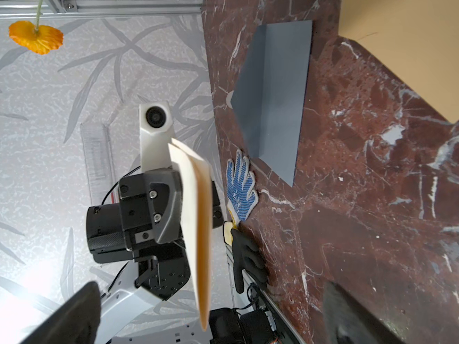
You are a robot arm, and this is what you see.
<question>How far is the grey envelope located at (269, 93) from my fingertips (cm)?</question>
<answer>35.1cm</answer>
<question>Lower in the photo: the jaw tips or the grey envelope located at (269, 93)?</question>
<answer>the jaw tips</answer>
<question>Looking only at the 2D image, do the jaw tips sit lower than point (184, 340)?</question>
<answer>no</answer>
